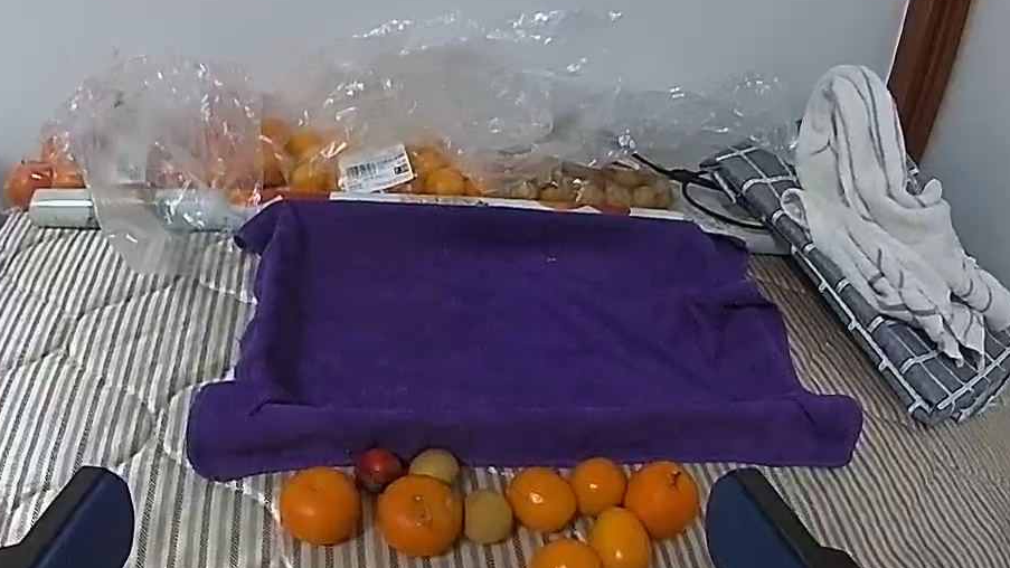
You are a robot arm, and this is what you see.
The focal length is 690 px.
### Planning a pinch grasp: is the large orange near (318, 502) narrower than the 7 centimeters finger gap?
[A] No
[B] Yes
[B]

### how far is the large orange near (318, 502) from the red fruit near (374, 471) in real life
[A] 14.2 centimeters
[B] 7.4 centimeters
[C] 3.9 centimeters
[C]

### Which is at a greater distance from the camera, the purple towel or the large orange near (318, 502)?
[A] the purple towel
[B] the large orange
[A]

